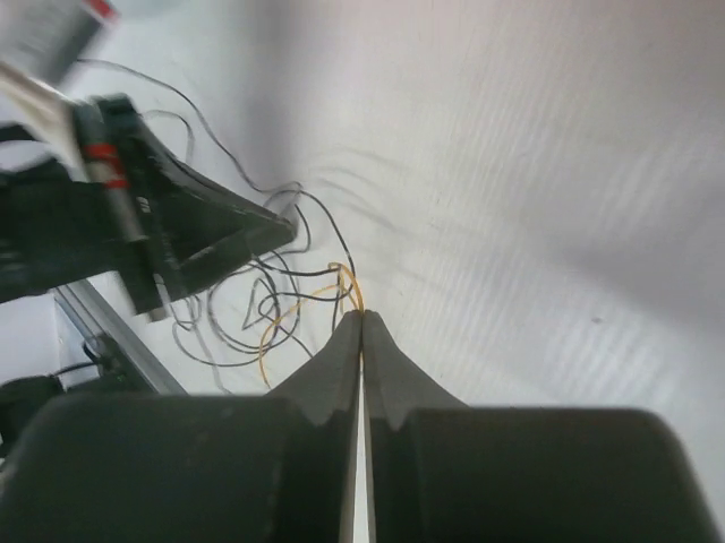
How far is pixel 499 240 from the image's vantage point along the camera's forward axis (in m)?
0.204

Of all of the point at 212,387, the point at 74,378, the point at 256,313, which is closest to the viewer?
the point at 256,313

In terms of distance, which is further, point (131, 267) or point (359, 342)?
point (131, 267)

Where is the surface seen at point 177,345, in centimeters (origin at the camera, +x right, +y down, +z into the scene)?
(-18.7, 7.2, 44.6)

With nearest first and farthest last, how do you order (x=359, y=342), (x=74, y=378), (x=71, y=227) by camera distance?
(x=359, y=342) < (x=71, y=227) < (x=74, y=378)

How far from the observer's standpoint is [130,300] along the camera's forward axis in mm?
223

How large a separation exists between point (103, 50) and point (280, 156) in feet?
0.943

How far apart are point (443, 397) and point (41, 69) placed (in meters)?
0.191

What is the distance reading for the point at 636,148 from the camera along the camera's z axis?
6.38 inches

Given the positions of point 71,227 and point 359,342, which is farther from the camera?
point 71,227

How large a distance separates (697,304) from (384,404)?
0.147 meters

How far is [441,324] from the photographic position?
0.233 m

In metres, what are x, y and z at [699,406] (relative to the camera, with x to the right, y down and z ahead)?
(0.128, 0.050, 0.164)

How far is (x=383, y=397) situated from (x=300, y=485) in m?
0.042

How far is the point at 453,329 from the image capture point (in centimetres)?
22.9

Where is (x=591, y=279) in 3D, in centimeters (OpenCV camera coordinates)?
(9.6, 0.2, 18.1)

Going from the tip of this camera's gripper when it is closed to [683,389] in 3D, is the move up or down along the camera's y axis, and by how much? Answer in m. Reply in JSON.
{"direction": "down", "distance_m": 0.026}

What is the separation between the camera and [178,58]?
13.84 inches

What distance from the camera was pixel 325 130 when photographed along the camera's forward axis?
10.34 inches

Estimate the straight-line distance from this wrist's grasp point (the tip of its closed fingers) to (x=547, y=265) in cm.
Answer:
9.6

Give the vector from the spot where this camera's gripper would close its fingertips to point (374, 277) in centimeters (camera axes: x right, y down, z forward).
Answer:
(0.9, -1.6, 10.9)

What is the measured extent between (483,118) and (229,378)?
0.303m

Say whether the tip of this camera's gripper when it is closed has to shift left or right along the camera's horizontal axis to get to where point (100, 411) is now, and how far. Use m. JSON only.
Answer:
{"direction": "left", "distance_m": 0.018}

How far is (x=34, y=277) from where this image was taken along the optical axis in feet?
0.664

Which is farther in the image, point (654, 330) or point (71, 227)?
point (71, 227)

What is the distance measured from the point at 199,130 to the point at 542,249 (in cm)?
28.2

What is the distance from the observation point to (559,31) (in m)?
0.172
